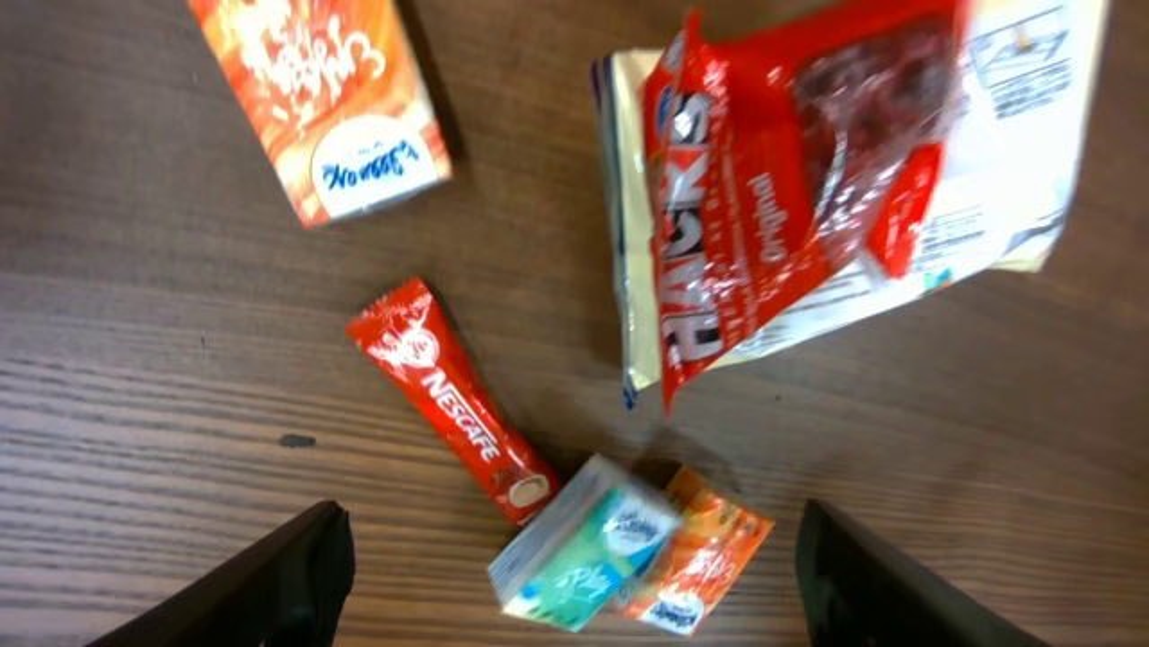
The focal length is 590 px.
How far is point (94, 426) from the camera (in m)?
0.206
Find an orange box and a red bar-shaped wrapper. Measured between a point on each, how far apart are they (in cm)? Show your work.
Orange box: at (316, 60), depth ≈ 16.8 cm
Red bar-shaped wrapper: at (401, 333), depth ≈ 21.3 cm
Difference across the image ≈ 8.1 cm
Depth difference = 21.3 − 16.8 = 4.5 cm
Total distance = √(difference across the image² + depth difference²) = √(8.1² + 4.5²) = 9.3 cm
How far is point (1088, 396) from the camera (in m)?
0.361
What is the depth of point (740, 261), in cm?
17.7
